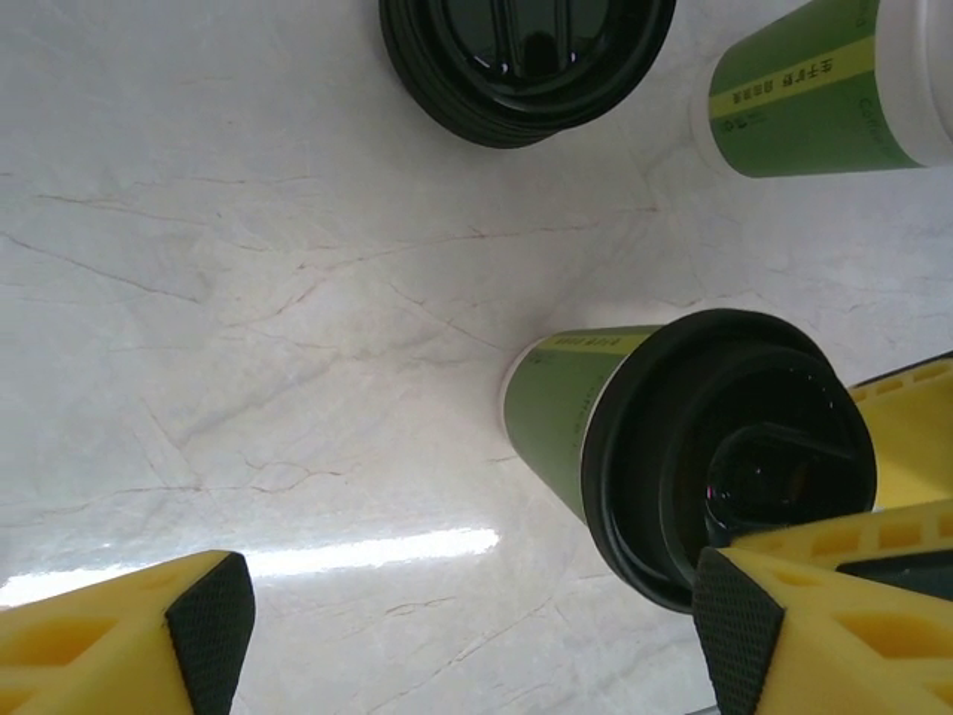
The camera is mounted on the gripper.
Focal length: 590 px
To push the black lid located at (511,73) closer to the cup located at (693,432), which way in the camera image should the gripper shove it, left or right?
right
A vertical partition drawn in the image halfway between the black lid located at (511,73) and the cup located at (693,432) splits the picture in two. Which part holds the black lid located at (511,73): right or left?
left
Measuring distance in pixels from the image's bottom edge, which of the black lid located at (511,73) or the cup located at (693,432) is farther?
the black lid
